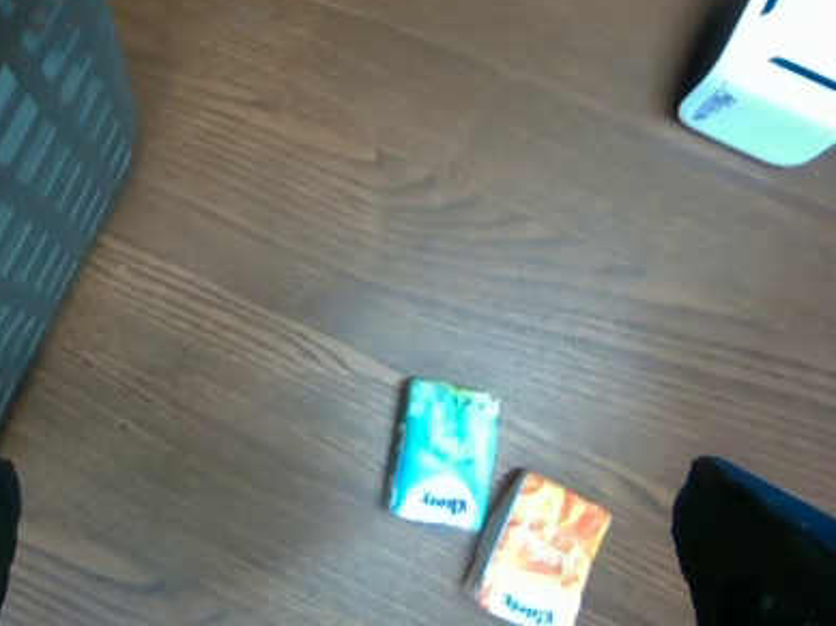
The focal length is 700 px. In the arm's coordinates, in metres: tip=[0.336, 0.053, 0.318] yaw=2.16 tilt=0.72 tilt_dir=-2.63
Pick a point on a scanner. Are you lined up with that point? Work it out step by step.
Scanner: pixel (800, 41)
Where the gripper would land if lowered vertically: (299, 442)
Error right in the image ~ 0.290 m
Error up in the image ~ 0.229 m
Image right, in the arm's axes = (cos(yaw), sin(yaw)) = (cos(2.16), sin(2.16)) = (-0.556, 0.831)
Image up, in the arm's axes = (-sin(yaw), cos(yaw)) = (-0.831, -0.556)
Move = error right * image right + error up * image up = 0.290 * (-0.556, 0.831) + 0.229 * (-0.831, -0.556) = (-0.352, 0.114) m
Goal = tip + move = (0.336, 0.053) + (-0.352, 0.114) = (-0.016, 0.167) m
Distance to move = sqrt((-0.352)**2 + 0.114**2) = 0.370 m
Lined up (within 0.02 m)? 0.370 >= 0.02, so no
